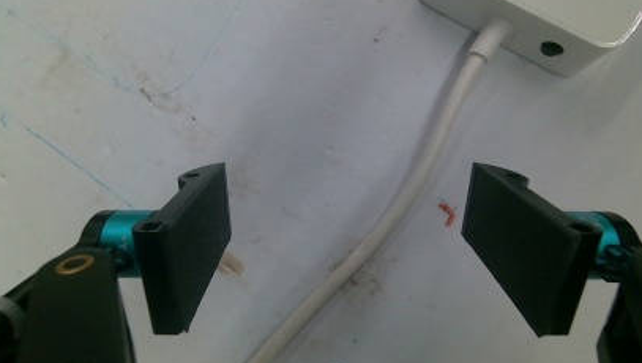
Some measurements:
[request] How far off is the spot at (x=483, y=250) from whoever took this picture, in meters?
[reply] It's 0.102 meters away.
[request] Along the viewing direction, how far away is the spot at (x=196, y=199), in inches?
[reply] Around 3.4 inches.
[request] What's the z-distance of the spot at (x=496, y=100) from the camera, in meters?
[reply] 0.164 meters from the camera.
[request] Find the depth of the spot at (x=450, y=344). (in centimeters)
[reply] Maybe 16.0 centimeters.
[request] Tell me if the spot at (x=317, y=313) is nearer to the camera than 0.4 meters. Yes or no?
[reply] yes
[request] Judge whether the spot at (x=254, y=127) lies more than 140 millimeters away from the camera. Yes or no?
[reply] yes
